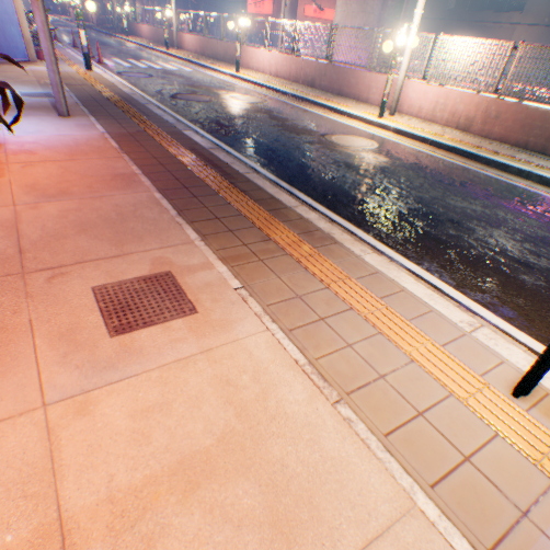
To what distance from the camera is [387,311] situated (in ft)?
10.0

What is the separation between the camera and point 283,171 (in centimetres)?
680

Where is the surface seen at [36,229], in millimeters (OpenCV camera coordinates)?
(-2420, -441, 3658)

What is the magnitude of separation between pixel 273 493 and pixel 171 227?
9.99 ft

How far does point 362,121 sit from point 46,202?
1014 centimetres

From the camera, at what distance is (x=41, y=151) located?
18.6 ft

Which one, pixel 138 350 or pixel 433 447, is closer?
pixel 433 447

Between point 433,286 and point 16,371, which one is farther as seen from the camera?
point 433,286

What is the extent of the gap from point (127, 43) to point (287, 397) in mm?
37298

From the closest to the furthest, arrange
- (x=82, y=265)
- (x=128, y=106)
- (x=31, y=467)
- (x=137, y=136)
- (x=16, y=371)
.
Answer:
(x=31, y=467) < (x=16, y=371) < (x=82, y=265) < (x=137, y=136) < (x=128, y=106)

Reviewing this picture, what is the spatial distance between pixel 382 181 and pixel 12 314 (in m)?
6.27

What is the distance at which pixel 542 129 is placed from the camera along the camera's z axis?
924 cm

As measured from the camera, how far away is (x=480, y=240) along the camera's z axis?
5.07 m

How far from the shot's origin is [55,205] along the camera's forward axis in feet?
13.6

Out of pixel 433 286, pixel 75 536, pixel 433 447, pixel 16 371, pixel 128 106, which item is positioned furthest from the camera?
pixel 128 106

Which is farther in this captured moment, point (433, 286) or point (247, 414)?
point (433, 286)

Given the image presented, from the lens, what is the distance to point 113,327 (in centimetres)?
258

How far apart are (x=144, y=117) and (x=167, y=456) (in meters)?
8.18

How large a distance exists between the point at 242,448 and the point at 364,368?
1.05 meters

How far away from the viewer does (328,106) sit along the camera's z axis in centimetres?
1290

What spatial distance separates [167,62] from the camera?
70.1 ft

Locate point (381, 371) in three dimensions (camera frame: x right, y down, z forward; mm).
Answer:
(766, 704, 2447)

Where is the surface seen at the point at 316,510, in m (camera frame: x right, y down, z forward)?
(0.20, 1.17, 1.63)
